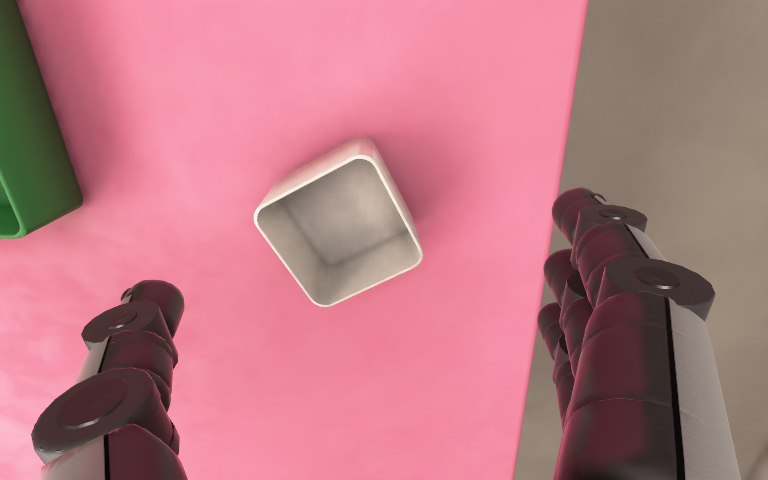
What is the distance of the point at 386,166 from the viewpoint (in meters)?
0.248

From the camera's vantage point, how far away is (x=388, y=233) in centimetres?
26.6

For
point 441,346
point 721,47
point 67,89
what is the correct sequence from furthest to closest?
point 721,47 > point 441,346 > point 67,89

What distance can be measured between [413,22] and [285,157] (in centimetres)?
11.2

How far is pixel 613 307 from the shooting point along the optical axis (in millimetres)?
66

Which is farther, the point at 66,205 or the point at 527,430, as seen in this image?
the point at 527,430

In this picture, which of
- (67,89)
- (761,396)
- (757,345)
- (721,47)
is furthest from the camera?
(761,396)

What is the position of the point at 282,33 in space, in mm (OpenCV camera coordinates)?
(-58, -118, 211)

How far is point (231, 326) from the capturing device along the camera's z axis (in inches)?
11.76

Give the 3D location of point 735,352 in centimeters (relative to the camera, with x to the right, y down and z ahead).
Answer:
(130.7, 41.8, 137.6)

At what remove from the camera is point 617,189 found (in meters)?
1.070

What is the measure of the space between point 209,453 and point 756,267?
1635 millimetres

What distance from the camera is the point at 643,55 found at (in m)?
0.918

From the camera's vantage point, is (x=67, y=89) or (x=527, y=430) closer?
(x=67, y=89)

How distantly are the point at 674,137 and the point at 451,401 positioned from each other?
107.7 centimetres

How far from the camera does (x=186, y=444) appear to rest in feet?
1.171

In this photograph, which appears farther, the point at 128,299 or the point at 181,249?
the point at 181,249

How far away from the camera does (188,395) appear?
329 millimetres

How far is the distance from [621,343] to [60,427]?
10.4 cm

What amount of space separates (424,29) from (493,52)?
4.4 cm

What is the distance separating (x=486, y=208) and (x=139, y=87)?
0.233m

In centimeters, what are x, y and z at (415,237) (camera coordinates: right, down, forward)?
(1.8, -0.1, 21.1)

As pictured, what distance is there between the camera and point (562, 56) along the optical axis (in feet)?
0.733
